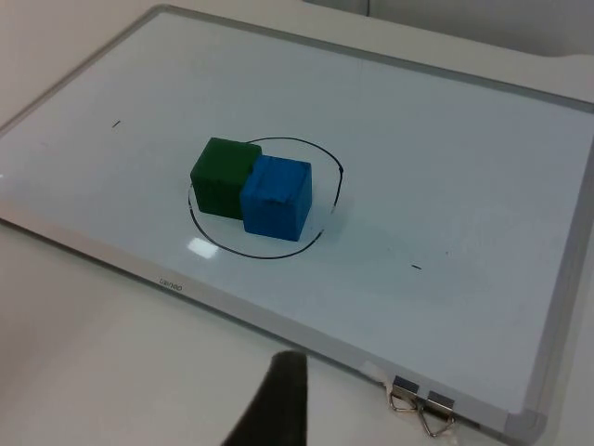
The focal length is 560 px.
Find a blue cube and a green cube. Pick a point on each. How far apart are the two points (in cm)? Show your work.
Blue cube: at (275, 197), depth: about 45.1 cm
Green cube: at (221, 171), depth: about 47.7 cm
Difference in the image plane: about 5.2 cm
Depth difference = 47.7 - 45.1 = 2.6 cm
Straight-line distance = sqrt(difference in the image plane^2 + depth difference^2) = sqrt(5.2^2 + 2.6^2) = 5.8 cm
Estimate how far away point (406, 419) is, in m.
0.387
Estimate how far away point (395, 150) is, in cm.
55.8
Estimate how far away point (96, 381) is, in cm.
41.5
